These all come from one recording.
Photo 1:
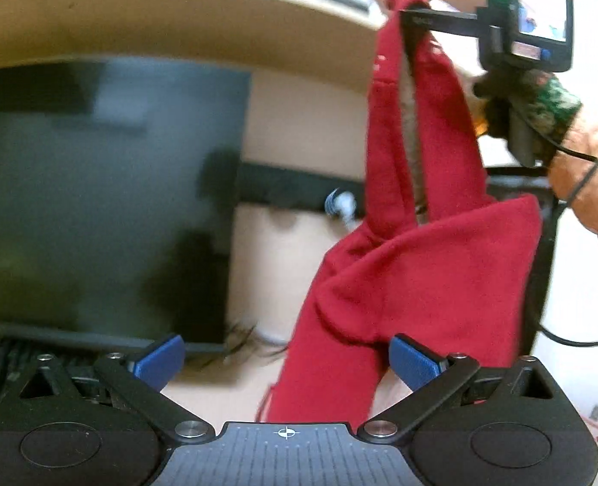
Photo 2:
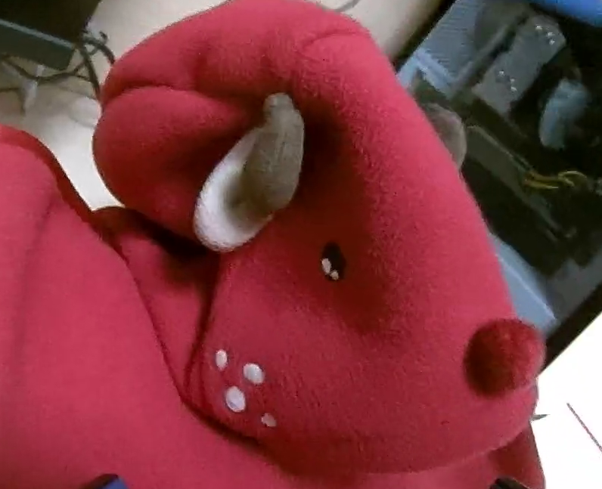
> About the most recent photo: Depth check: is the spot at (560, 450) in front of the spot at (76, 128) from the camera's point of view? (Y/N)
N
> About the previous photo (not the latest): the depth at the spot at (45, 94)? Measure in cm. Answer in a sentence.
I'd say 30.5 centimetres.
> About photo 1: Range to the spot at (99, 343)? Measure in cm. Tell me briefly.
Estimated at 35.3 centimetres.
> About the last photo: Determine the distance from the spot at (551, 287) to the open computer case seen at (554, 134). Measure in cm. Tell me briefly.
14.2 centimetres
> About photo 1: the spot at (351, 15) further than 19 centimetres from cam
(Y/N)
Y
